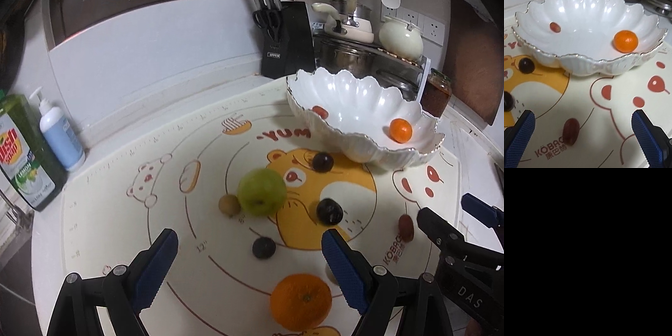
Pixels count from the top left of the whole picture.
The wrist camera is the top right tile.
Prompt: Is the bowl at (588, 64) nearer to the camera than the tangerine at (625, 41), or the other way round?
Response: the bowl

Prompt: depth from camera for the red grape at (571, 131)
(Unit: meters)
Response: approximately 0.162 meters

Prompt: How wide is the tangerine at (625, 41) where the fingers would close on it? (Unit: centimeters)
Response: approximately 4.8 centimeters

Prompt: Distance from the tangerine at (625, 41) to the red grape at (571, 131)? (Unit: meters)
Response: approximately 0.182 meters

